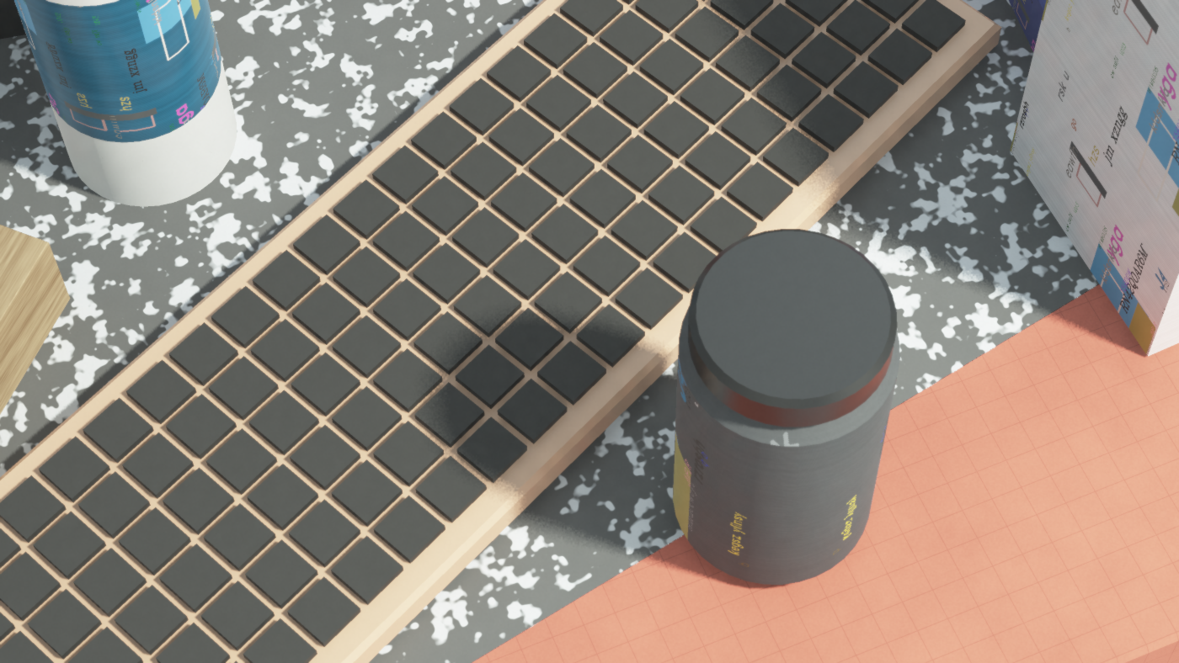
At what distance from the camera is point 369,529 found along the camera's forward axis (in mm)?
788

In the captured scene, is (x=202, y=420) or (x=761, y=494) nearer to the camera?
(x=761, y=494)

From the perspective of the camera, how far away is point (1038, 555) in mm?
797

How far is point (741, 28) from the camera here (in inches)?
34.79

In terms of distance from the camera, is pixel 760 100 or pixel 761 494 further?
pixel 760 100

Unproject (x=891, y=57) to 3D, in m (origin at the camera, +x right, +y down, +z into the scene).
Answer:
(0.106, -0.096, 0.873)

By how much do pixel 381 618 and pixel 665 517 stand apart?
99mm

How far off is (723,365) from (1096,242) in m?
0.198

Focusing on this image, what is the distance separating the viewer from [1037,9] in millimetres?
877

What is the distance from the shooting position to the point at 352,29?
90.3 centimetres

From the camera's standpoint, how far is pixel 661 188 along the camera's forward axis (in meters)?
0.847

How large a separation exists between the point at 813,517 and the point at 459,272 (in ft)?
0.523

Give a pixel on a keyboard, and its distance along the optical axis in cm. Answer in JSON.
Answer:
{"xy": [448, 326], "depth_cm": 82.1}

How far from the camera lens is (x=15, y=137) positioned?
34.69 inches

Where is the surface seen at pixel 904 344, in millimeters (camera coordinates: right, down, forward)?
(106, 4, 835)

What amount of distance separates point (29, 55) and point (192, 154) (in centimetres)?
9.1

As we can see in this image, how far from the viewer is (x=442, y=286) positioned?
829 mm

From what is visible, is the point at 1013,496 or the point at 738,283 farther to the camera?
the point at 1013,496
